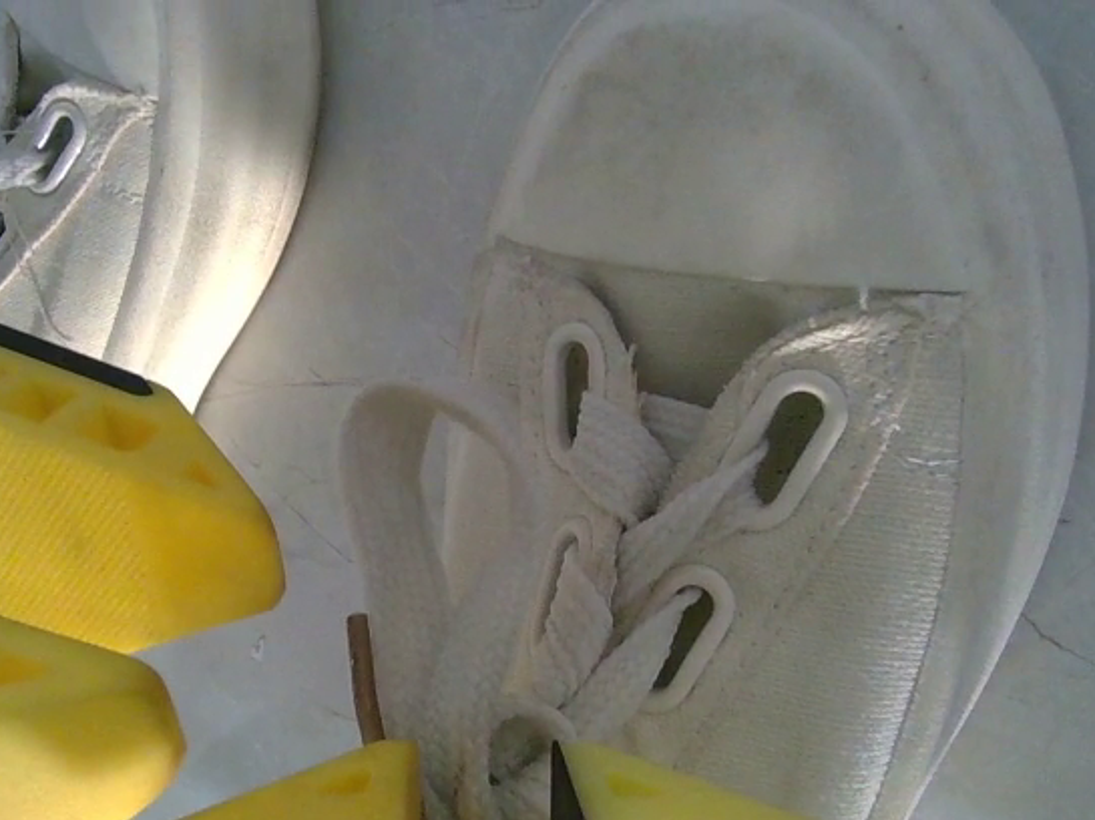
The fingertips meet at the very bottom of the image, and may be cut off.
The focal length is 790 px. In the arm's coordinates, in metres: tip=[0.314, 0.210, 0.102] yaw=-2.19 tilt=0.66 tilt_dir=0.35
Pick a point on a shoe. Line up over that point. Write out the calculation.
Shoe: at (93, 195)
Where the gripper would land: (487, 783)
Gap right in the image ≈ -0.137 m
Gap up in the image ≈ 0.095 m
Image right, in the arm's axes = (cos(yaw), sin(yaw)) = (cos(-2.19), sin(-2.19)) = (-0.580, -0.814)
Image up, in the arm's axes = (-sin(yaw), cos(yaw)) = (0.814, -0.580)
Move = gap right × image right + gap up × image up = -0.137 × (-0.580, -0.814) + 0.095 × (0.814, -0.580) = (0.157, 0.056) m
New position = tip + move = (0.314, 0.210) + (0.157, 0.056) = (0.471, 0.266) m
Length of the move = √(0.157² + 0.056²) = 0.167 m
Lined up already (within 0.02 m)? 0.167 ≥ 0.02, so no
